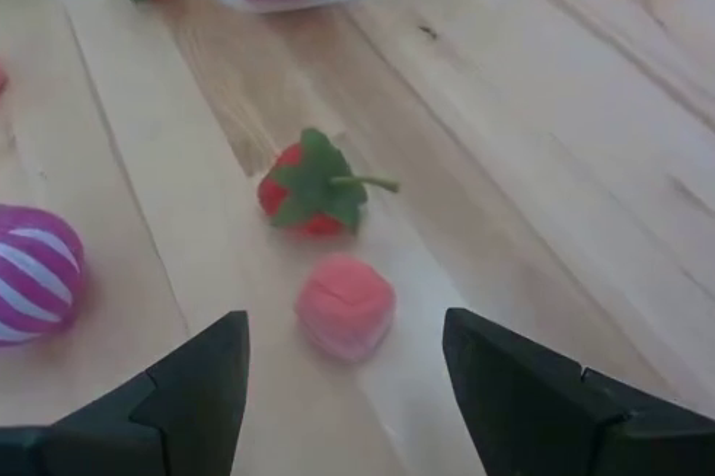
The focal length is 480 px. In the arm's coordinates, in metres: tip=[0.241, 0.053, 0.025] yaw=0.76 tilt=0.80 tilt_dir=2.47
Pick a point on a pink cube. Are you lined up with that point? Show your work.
Pink cube: pixel (345, 306)
Where the gripper would land if lowered straight down: (356, 359)
Error right in the image ≈ -0.002 m
Error up in the image ≈ 0.013 m
Image right, in the arm's axes = (cos(yaw), sin(yaw)) = (cos(0.76), sin(0.76)) = (0.725, 0.689)
Image up, in the arm's axes = (-sin(yaw), cos(yaw)) = (-0.689, 0.725)
Move = error right × image right + error up × image up = -0.002 × (0.725, 0.689) + 0.013 × (-0.689, 0.725) = (-0.010, 0.008) m
Goal = tip + move = (0.241, 0.053) + (-0.010, 0.008) = (0.231, 0.061) m
Length of the move = √((-0.010)² + 0.008²) = 0.013 m
Lined up (within 0.02 m)? 0.013 < 0.02, so yes
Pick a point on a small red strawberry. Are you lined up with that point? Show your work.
Small red strawberry: pixel (309, 192)
Where the gripper would land if lowered straight down: (356, 359)
Error right in the image ≈ -0.012 m
Error up in the image ≈ 0.050 m
Image right, in the arm's axes = (cos(yaw), sin(yaw)) = (cos(0.76), sin(0.76)) = (0.725, 0.689)
Image up, in the arm's axes = (-sin(yaw), cos(yaw)) = (-0.689, 0.725)
Move = error right × image right + error up × image up = -0.012 × (0.725, 0.689) + 0.050 × (-0.689, 0.725) = (-0.043, 0.028) m
Goal = tip + move = (0.241, 0.053) + (-0.043, 0.028) = (0.198, 0.081) m
Length of the move = √((-0.043)² + 0.028²) = 0.051 m
Lined up (within 0.02 m)? 0.051 ≥ 0.02, so no
